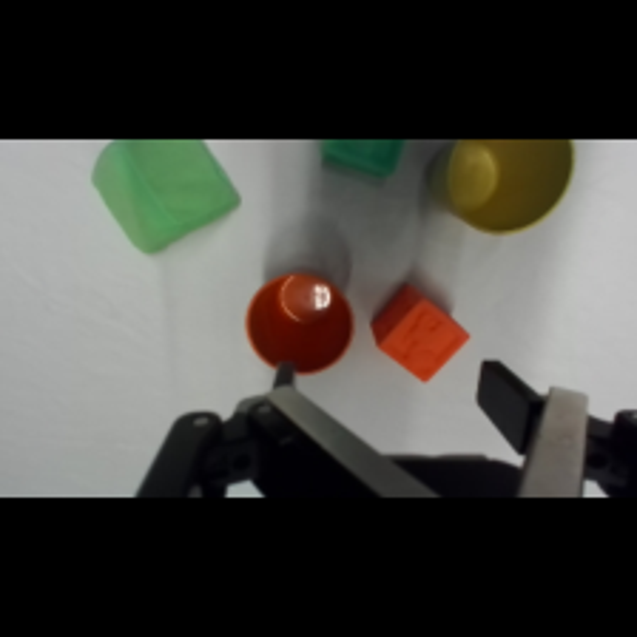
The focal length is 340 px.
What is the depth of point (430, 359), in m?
0.293
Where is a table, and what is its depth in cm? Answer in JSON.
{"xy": [86, 371], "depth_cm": 36.0}
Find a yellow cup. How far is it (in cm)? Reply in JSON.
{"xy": [507, 183], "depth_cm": 28.0}
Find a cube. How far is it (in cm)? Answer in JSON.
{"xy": [419, 331], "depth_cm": 28.6}
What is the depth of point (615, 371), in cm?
34.6
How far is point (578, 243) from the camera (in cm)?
30.9
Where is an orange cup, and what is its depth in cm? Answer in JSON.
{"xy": [300, 322], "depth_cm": 33.5}
